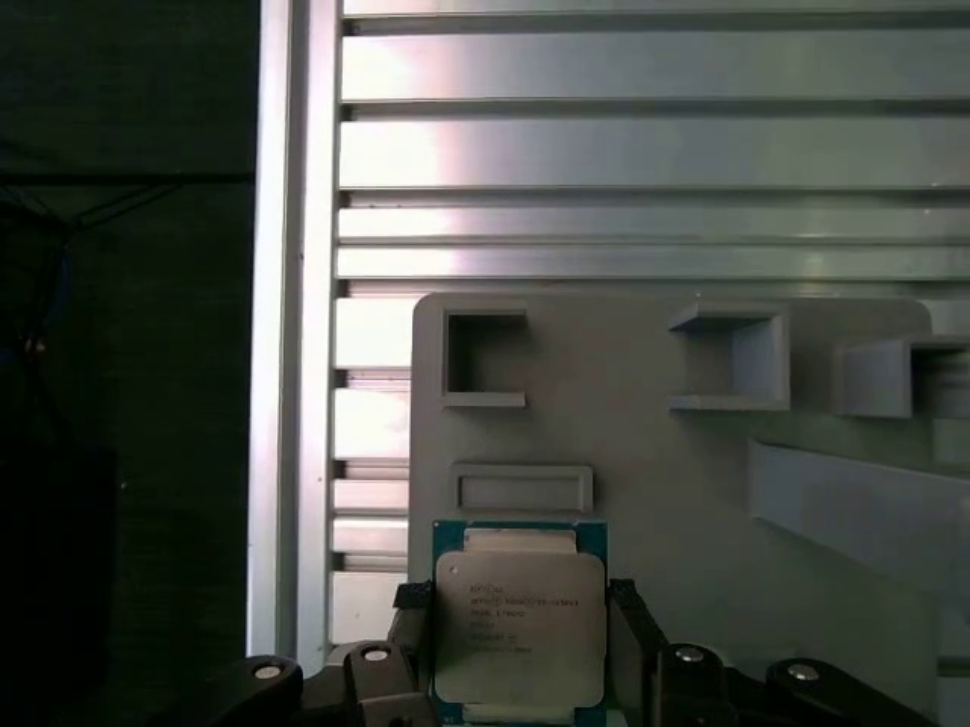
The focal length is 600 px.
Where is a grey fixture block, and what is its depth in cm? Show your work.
Location: (904, 377)
Edges: (902, 338), (902, 417)
Size in the image = 417 - 338 = 79 px
True size ~ 2.8 cm
Distance from the camera = focal length * true size / size in the image = 600 * 2.8 / 79 = 21.3 cm
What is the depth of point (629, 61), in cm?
26.5
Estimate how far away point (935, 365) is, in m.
0.224
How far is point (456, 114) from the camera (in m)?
0.270
